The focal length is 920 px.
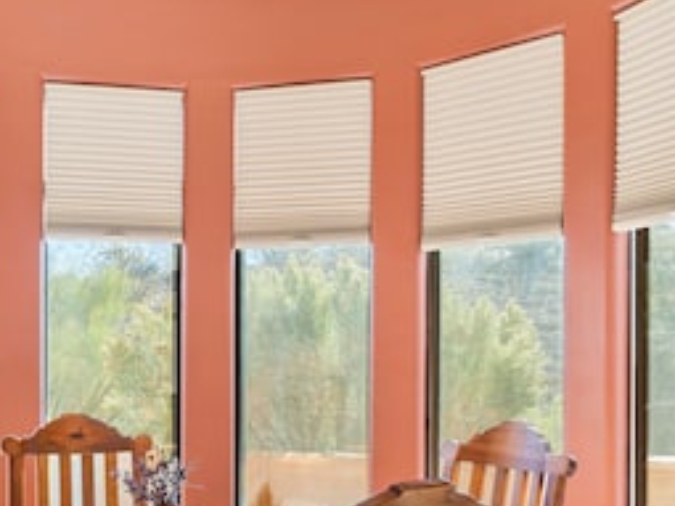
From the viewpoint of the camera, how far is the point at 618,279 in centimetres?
322

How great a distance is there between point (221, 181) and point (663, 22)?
5.61ft

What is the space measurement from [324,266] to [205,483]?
103 centimetres

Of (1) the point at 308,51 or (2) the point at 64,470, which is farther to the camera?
(1) the point at 308,51

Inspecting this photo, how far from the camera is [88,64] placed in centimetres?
378

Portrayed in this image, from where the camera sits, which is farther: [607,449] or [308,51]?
[308,51]

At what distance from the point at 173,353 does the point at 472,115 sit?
151 cm

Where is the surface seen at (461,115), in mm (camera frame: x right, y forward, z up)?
(456, 3663, 508)

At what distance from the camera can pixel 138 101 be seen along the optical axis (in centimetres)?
385

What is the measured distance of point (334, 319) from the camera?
12.6 ft

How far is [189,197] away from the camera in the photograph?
3.85m

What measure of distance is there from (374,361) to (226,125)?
3.78 ft

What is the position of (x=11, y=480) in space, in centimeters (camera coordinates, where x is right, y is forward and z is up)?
(-106, 283, -74)

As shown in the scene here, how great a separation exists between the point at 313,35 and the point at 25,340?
170cm

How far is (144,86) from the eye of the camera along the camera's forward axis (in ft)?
12.6

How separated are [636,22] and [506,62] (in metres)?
0.50

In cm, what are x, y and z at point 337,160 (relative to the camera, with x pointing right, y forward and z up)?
(-1, 383, 37)

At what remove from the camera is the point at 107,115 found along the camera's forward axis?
3.80 meters

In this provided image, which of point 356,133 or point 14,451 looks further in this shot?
point 356,133

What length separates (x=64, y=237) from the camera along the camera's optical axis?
146 inches

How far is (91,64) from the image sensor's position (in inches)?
149
